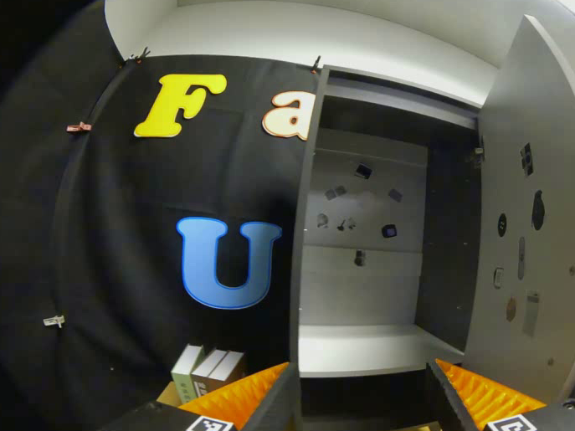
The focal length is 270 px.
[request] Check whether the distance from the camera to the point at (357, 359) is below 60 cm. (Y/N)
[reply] Y.
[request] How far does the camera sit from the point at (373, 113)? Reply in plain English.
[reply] It's roughly 56.2 cm from the lens.
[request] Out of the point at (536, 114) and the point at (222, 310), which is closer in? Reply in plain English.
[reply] the point at (536, 114)
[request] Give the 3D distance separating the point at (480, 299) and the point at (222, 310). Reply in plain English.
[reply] It's about 70.7 cm.
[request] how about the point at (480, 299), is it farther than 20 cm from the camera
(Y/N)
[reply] Y.
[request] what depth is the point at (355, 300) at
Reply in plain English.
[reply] About 68.9 cm.
